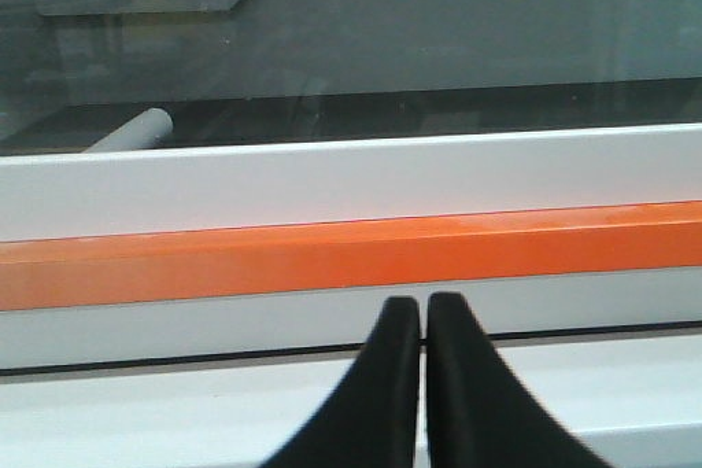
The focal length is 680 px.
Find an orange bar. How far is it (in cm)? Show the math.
Position in the image: (394, 251)
Edges: (436, 217), (440, 280)
Size in pixels = √((440 - 436)² + (280 - 217)²) = 63 px
Physical size ≈ 2.9 cm
Depth = focal length × physical size / size in pixels = 680 × 2.9 / 63 = 31.3 cm
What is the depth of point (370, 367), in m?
0.091
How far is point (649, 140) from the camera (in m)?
0.306
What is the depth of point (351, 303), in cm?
31.7
